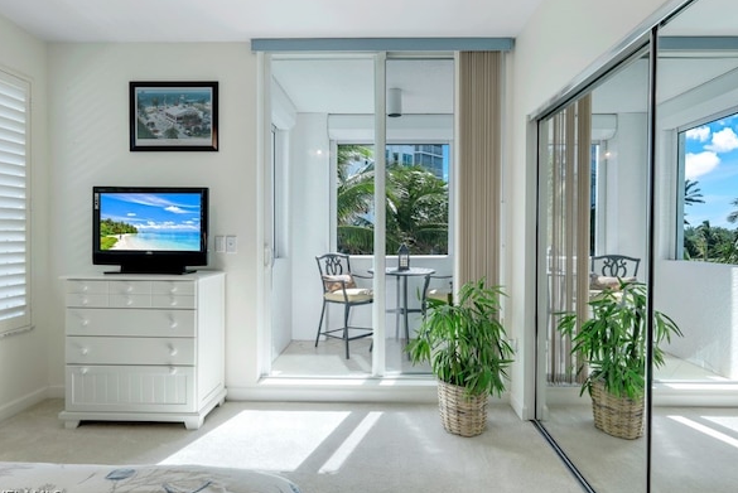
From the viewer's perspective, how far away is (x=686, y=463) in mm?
1453

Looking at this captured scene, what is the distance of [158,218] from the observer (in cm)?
297

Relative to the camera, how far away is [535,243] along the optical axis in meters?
2.84

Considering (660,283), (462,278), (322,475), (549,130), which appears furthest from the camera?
(462,278)

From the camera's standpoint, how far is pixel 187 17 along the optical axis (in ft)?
9.17

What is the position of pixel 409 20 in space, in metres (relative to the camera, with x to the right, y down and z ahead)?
(0.26, -1.44, 2.78)

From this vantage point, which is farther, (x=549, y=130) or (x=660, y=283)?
(x=549, y=130)

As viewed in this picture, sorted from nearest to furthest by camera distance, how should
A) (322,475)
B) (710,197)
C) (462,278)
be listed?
(710,197)
(322,475)
(462,278)

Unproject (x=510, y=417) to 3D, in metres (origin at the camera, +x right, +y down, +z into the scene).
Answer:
(0.94, 1.14, 2.91)

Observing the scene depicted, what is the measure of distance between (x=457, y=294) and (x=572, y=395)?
3.52 ft

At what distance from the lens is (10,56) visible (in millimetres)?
2920

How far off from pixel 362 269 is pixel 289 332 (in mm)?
779

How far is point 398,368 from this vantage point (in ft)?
10.8

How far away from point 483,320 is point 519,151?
1.18m

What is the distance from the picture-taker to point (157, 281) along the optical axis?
2733mm

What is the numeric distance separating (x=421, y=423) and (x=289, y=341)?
123cm

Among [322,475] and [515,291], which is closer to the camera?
[322,475]

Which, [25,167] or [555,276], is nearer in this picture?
[555,276]

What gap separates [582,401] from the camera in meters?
2.18

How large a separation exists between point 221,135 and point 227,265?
94 centimetres

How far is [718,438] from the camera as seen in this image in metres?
1.33

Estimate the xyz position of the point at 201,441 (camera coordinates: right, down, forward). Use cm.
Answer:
(-97, 114, 258)

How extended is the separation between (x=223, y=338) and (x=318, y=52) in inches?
86.2
